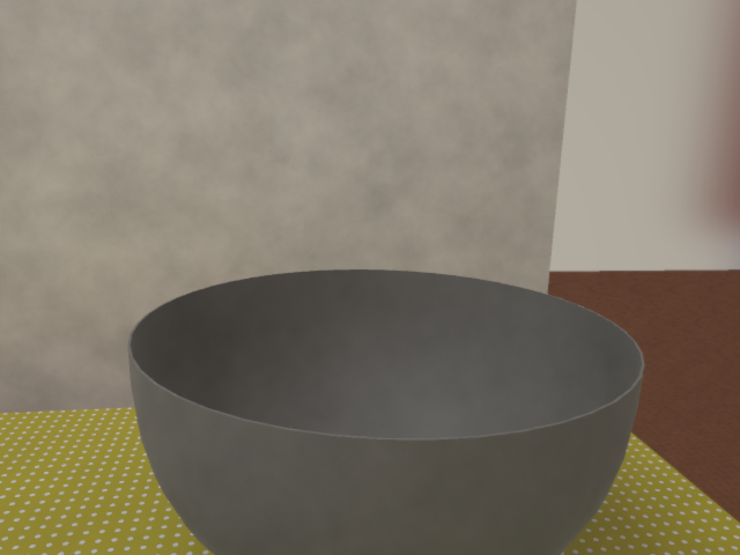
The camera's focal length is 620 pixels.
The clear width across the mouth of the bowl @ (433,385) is 9 inches.
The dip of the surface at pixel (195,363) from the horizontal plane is 78°.
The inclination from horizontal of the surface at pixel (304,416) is 47°.
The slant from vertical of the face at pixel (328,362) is 22°.
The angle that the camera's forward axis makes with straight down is 76°.
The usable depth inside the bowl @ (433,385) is 5 inches.
